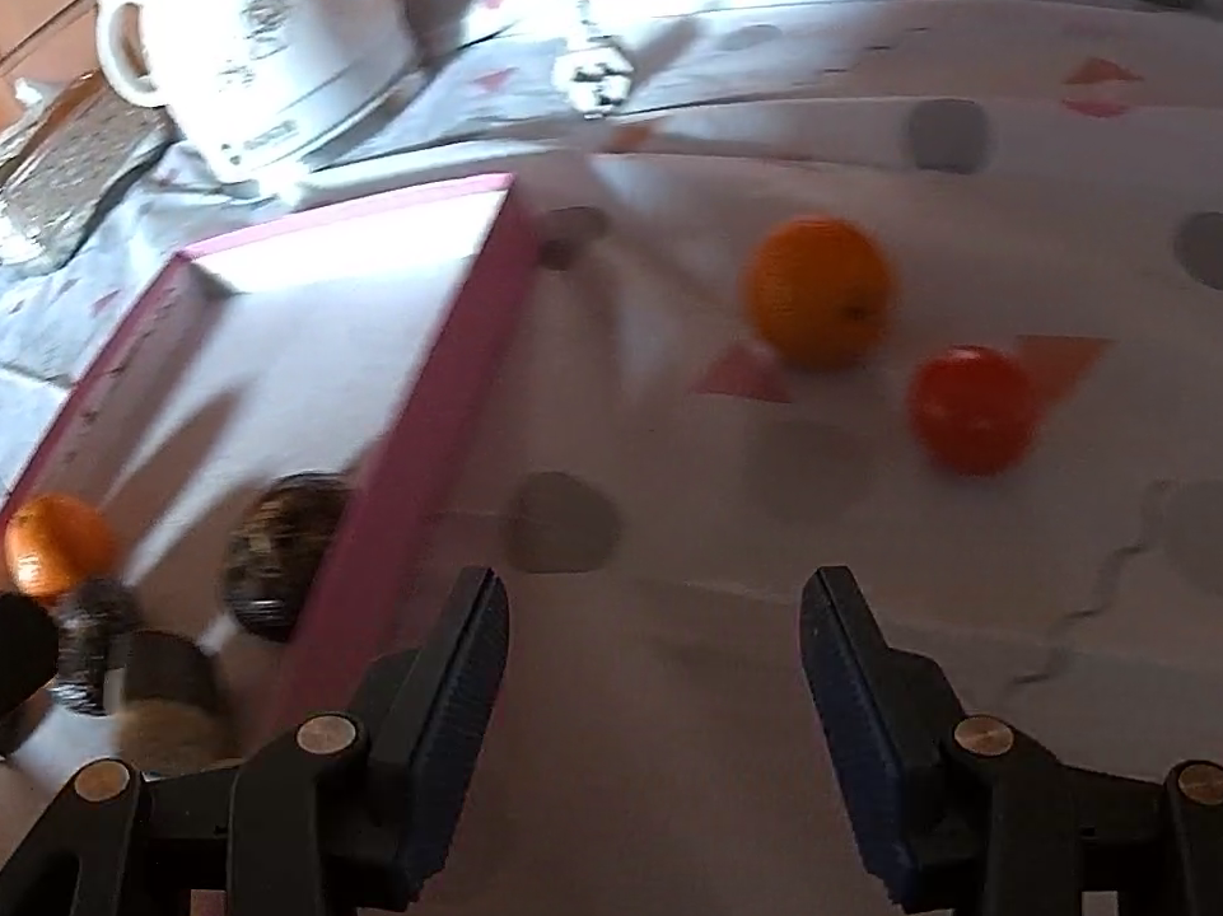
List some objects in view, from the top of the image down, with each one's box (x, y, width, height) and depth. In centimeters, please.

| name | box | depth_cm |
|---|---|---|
| orange fruit | [742, 215, 151, 155] | 19.2 |
| red tomato | [907, 346, 134, 129] | 16.5 |
| dark brown round object | [220, 472, 131, 169] | 17.0 |
| orange fruit | [3, 491, 115, 109] | 20.0 |

